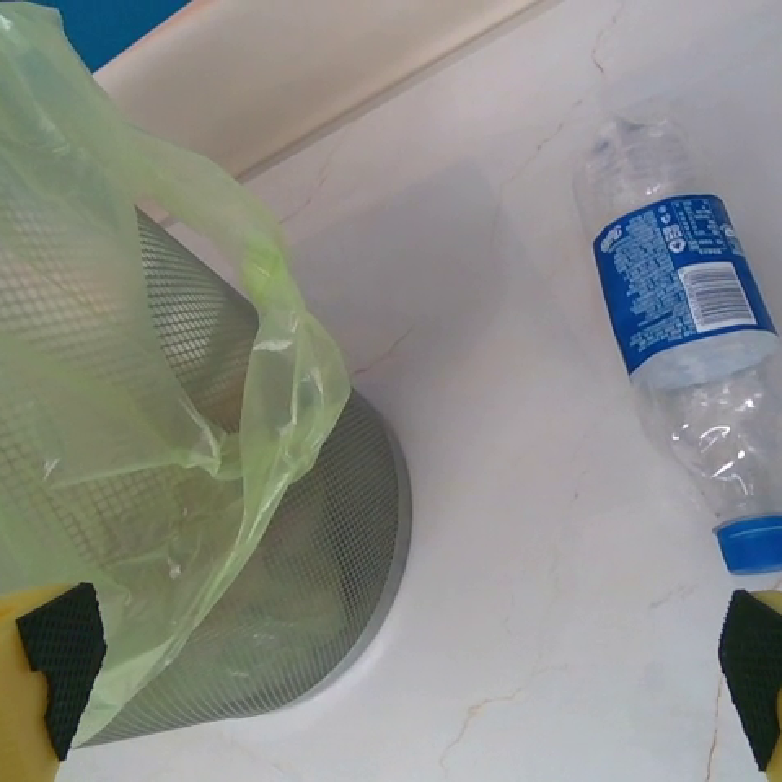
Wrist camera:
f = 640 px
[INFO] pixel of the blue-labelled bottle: 693,351
